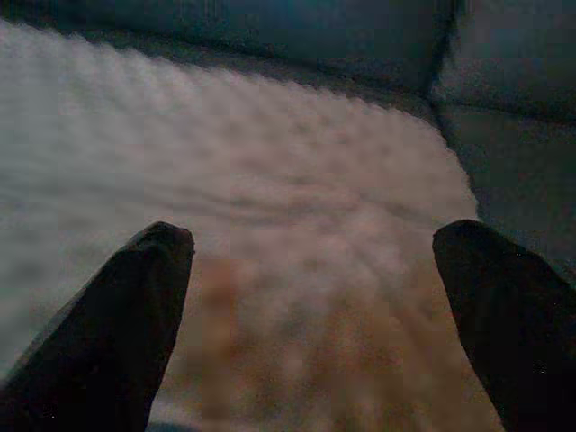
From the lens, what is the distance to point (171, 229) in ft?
0.317

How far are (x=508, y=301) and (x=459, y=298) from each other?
2.2 centimetres

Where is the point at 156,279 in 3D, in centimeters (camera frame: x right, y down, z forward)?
(-2.7, 1.4, 7.4)

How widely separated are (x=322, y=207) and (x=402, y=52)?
0.329 metres

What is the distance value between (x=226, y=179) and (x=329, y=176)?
0.070 m

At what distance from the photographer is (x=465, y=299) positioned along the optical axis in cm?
8.7

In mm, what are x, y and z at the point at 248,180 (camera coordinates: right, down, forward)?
(-25, -21, 232)

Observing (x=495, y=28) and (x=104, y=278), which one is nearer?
(x=104, y=278)

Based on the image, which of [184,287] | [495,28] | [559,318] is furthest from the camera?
[495,28]

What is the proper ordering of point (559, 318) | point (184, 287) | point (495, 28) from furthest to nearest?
point (495, 28) → point (184, 287) → point (559, 318)

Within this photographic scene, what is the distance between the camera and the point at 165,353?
0.269 feet

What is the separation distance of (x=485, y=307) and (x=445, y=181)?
0.709 feet

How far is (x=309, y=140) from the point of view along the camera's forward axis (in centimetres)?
28.0

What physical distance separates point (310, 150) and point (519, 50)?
0.330 metres

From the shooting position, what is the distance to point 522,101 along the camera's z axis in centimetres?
44.7

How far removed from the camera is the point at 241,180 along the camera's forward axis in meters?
0.231

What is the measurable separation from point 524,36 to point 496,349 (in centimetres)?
47.2

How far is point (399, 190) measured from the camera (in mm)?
251

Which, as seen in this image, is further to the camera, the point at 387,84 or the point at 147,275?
the point at 387,84

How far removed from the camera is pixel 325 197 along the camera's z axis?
8.95 inches

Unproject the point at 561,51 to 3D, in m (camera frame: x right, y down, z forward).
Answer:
(0.312, -0.185, 0.418)

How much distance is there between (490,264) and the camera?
0.248 feet

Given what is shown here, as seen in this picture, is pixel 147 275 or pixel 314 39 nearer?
pixel 147 275
